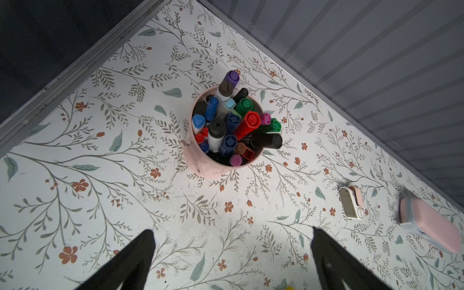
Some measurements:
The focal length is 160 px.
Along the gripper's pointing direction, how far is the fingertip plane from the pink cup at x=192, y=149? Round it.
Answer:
9 centimeters.
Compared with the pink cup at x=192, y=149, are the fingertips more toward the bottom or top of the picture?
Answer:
Bottom.
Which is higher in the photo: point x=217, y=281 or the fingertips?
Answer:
The fingertips.
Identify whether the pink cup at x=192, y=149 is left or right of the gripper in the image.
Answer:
Left.
